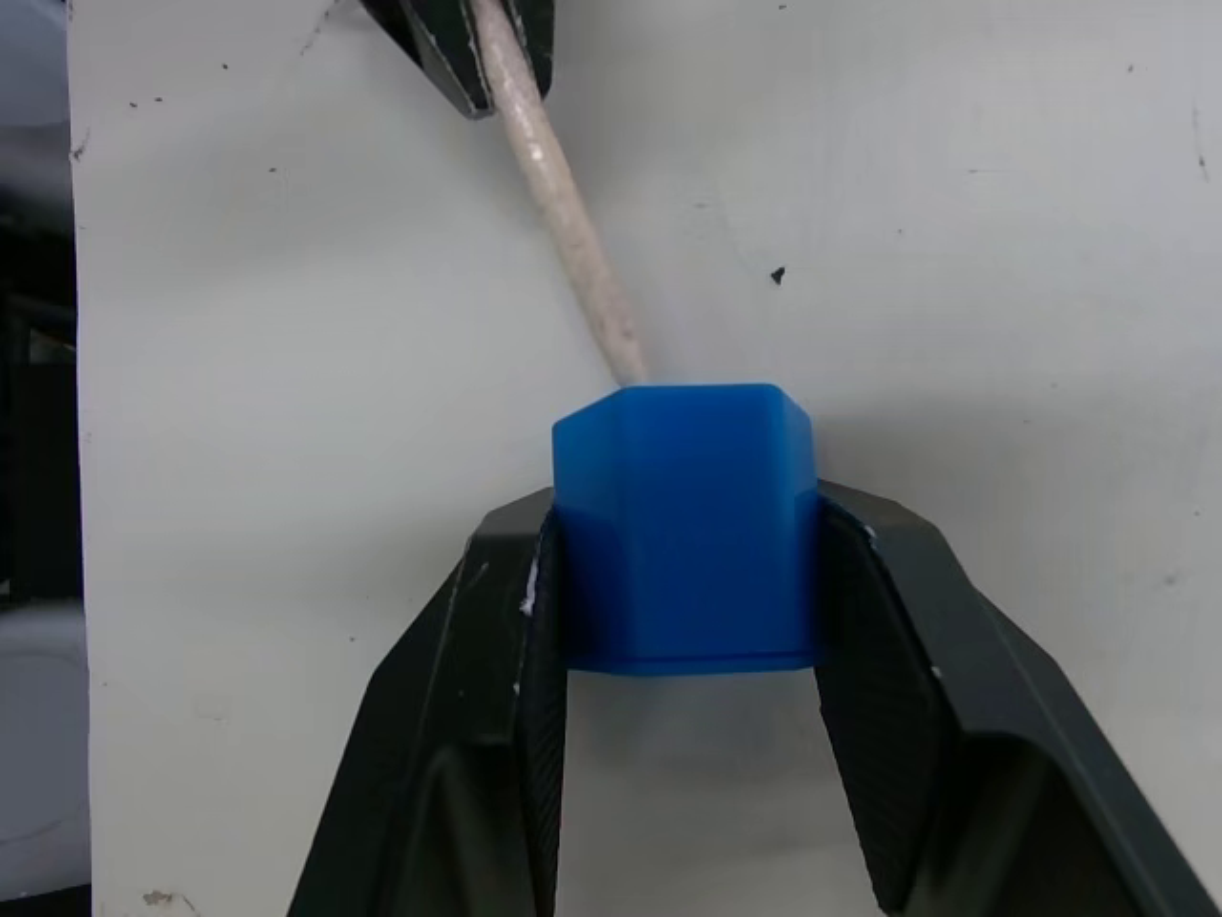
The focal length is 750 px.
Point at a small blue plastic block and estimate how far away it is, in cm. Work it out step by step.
Pixel: (684, 482)
Opposite edges: (683, 386), (688, 672)
Size in the image = √((688 - 683)² + (672 - 386)²) = 286 px
Actual size ≈ 2.9 cm
Depth = focal length × actual size / size in the image = 750 × 2.9 / 286 = 7.6 cm
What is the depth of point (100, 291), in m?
0.112
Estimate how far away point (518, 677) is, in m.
0.062
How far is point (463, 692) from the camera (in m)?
0.061
